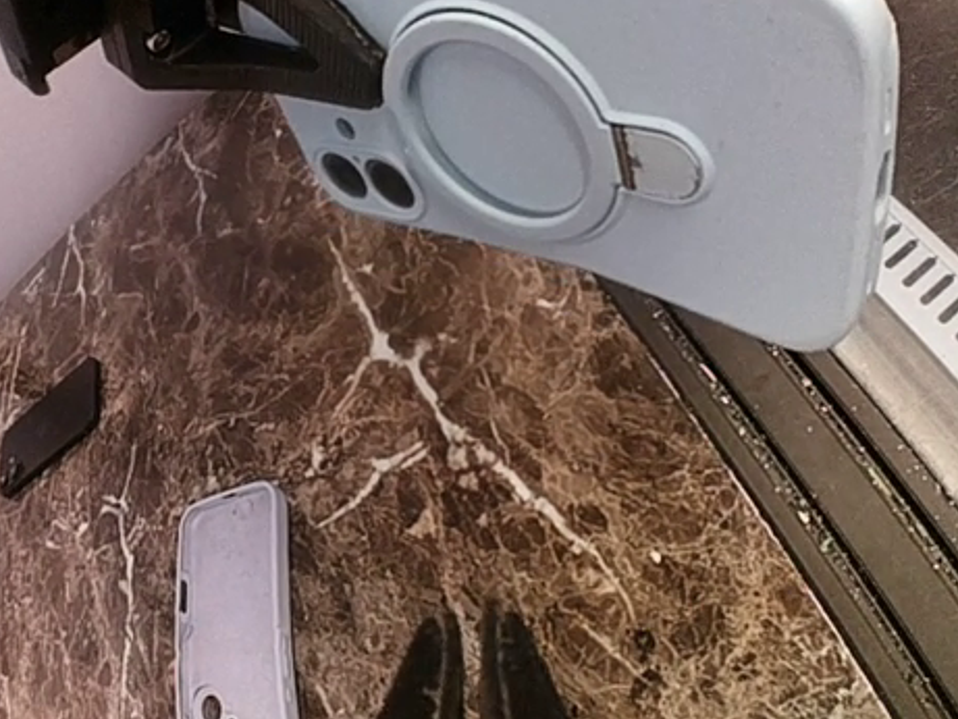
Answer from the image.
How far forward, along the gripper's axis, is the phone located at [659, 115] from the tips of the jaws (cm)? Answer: Roughly 4.8 cm
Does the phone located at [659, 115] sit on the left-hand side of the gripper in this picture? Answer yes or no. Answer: No
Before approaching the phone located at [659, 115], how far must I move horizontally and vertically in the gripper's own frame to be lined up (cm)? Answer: 3.0 cm to the right; 6.4 cm up
